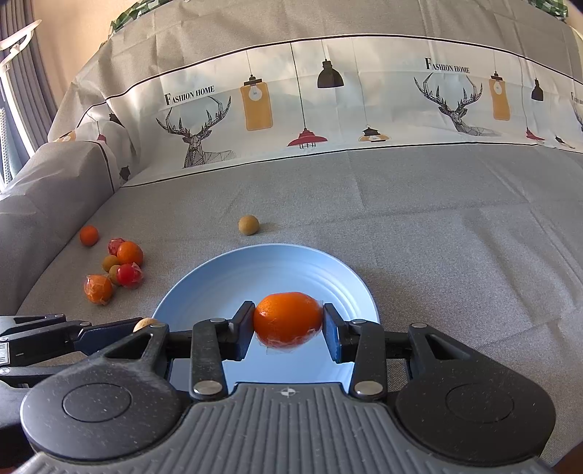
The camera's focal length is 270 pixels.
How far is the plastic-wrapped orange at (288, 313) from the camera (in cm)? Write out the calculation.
Real size ≈ 2.9 cm
Opposite edges: (288, 292), (288, 348)
Size in pixels = 348 − 292 = 56 px
Depth = focal length × real size ÷ size in pixels = 270 × 2.9 ÷ 56 = 14.0 cm
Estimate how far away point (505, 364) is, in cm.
15.5
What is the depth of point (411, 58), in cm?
46.0
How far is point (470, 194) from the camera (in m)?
0.328
